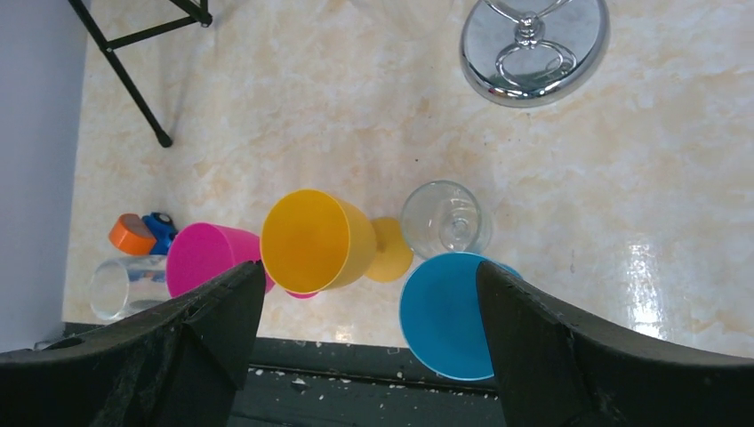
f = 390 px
Prompt: Does the yellow cup located at x=323, y=244 lie left or right of the jaws?
Response: Left

Prompt: Does the blue cup located at x=441, y=316 lie left or right of the jaws?
Response: Right

Prompt: remaining end effector advance to the yellow cup located at x=323, y=244? Use inches. Round it.
Response: About 5 inches

